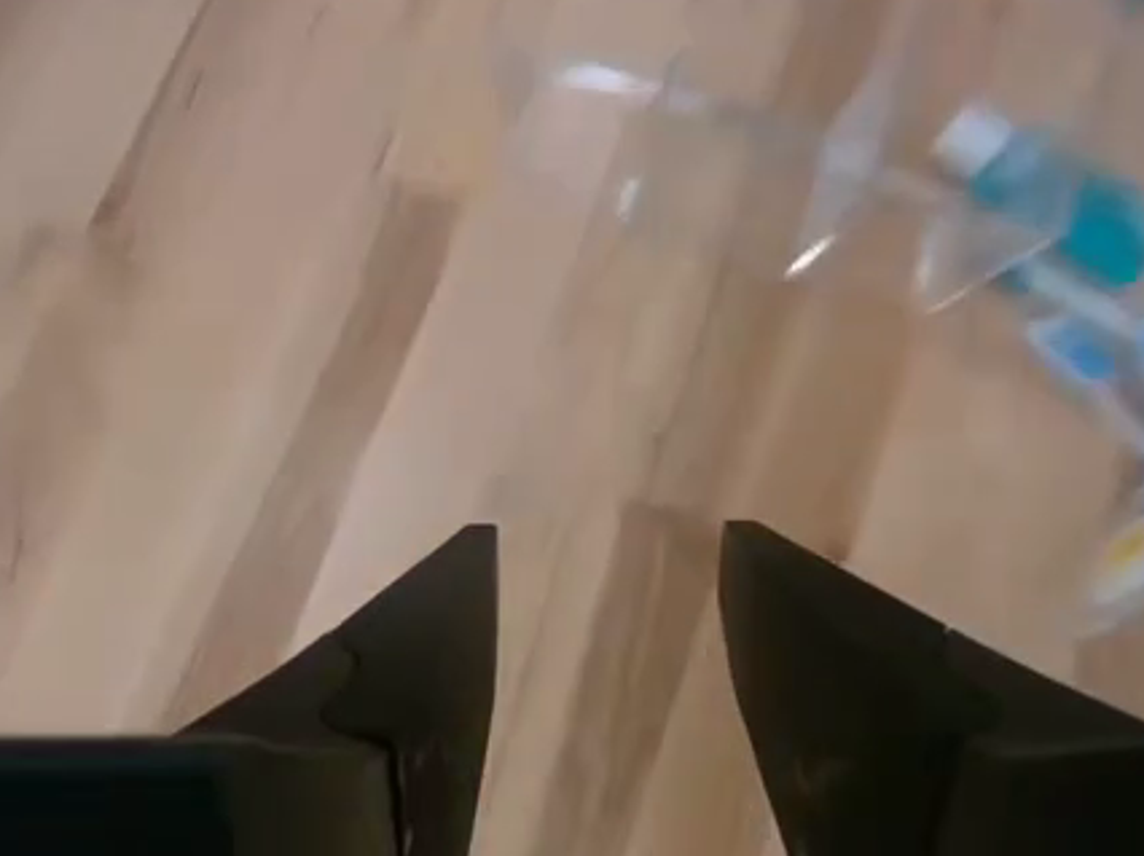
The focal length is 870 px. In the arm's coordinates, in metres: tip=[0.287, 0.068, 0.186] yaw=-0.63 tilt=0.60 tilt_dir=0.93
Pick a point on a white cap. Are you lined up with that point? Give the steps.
White cap: at (978, 132)
Spot straight below the gripper: (570, 604)
Gap right in the picture ≈ 0.164 m
Gap up in the picture ≈ 0.180 m
Picture right, in the arm's axes = (cos(yaw), sin(yaw)) = (cos(-0.63), sin(-0.63)) = (0.808, -0.589)
Picture up, in the arm's axes = (-sin(yaw), cos(yaw)) = (0.589, 0.808)
Move = gap right · picture right + gap up · picture up = 0.164 · (0.808, -0.589) + 0.180 · (0.589, 0.808) = (0.239, 0.049) m
Goal = tip + move = (0.287, 0.068) + (0.239, 0.049) = (0.526, 0.117) m
Distance to move = √(0.239² + 0.049²) = 0.244 m
Lined up (within 0.02 m)? 0.244 ≥ 0.02, so no
